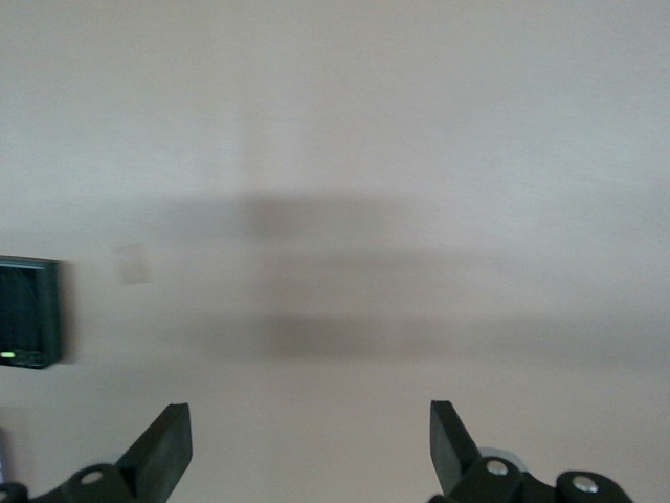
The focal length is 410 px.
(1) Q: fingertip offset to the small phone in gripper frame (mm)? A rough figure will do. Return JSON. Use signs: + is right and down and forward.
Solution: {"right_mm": -226, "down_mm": -6, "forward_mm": 141}
